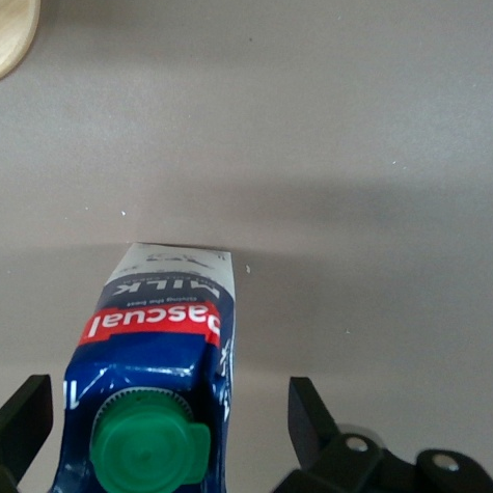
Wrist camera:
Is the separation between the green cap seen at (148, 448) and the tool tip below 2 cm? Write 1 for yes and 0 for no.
0
